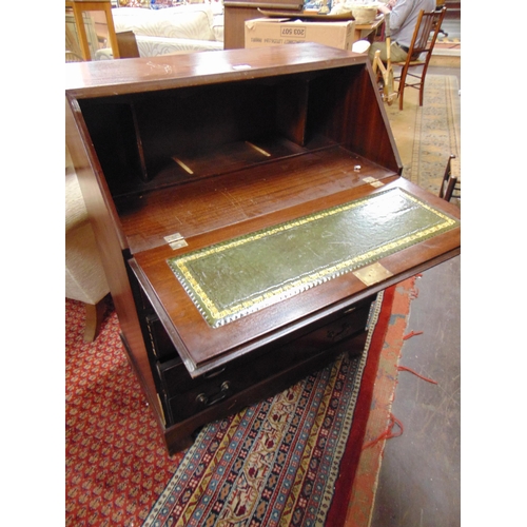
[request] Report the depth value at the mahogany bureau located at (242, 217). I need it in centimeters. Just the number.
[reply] 124.8
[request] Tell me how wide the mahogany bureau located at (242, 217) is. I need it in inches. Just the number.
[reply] 32.7
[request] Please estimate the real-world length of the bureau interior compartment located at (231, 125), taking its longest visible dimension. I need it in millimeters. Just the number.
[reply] 779
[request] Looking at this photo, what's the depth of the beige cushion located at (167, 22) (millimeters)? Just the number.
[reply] 3566
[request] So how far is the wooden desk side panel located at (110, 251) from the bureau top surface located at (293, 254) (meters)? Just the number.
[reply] 0.431
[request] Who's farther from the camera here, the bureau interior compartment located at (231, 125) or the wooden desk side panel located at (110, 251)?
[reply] bureau interior compartment
